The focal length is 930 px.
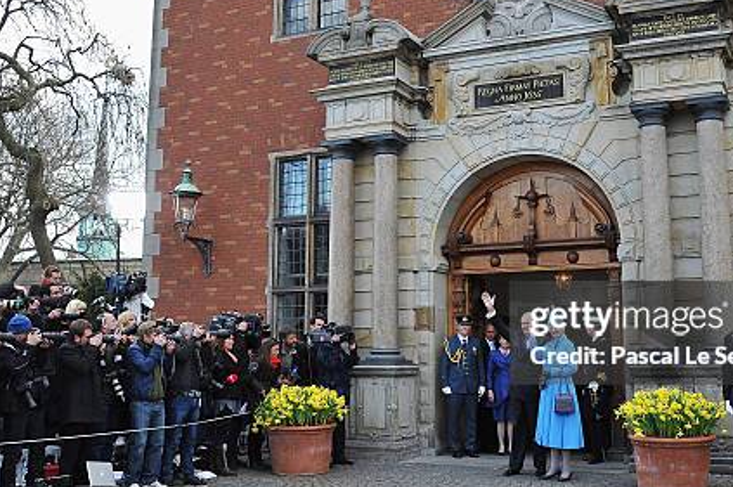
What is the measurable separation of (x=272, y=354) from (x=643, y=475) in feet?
15.3

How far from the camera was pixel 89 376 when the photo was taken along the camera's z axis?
9.06 meters

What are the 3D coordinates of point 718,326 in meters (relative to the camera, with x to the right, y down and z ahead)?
(3.76, 0.89, 9.83)

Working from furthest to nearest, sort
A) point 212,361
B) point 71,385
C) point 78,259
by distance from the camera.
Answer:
point 78,259 → point 212,361 → point 71,385

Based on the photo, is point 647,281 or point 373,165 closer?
point 647,281

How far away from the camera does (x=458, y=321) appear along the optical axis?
40.1ft

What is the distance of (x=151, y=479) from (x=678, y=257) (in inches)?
242

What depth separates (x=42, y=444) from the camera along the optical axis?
8.77 m

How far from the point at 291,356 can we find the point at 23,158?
12.0 metres

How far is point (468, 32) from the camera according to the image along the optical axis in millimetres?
11926

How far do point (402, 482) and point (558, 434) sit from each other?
5.56 ft

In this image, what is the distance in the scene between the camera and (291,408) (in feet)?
33.9

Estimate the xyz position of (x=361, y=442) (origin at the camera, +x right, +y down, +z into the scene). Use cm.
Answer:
(-6, 247, 1164)

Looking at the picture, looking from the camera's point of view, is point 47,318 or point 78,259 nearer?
point 47,318

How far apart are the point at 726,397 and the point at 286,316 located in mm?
6855

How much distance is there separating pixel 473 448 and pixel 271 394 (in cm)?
276

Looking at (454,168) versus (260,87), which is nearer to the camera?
(454,168)

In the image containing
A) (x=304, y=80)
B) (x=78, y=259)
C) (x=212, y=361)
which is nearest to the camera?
(x=212, y=361)

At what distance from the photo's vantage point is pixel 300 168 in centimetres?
1404

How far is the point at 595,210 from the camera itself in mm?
11340

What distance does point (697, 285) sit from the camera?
10.1 meters

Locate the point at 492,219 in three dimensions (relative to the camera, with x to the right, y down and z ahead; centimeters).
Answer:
(164, -32, 1204)

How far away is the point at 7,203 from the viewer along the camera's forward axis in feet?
83.9
